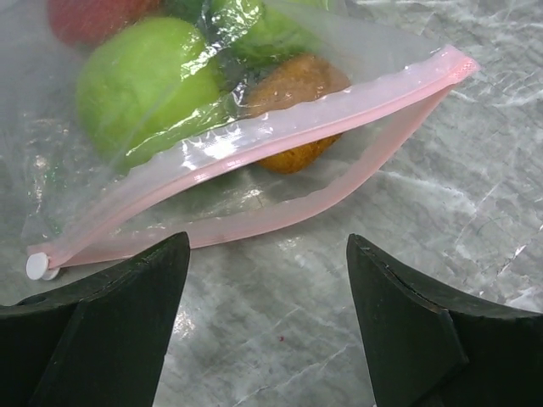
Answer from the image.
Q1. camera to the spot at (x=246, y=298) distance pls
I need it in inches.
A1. 7.5

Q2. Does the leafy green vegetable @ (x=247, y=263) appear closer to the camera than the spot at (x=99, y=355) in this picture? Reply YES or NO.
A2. Can't see any leafy green vegetable.

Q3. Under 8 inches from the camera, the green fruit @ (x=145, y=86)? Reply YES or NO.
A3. YES.

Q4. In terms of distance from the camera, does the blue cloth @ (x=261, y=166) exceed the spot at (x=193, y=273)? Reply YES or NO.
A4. Not in the image.

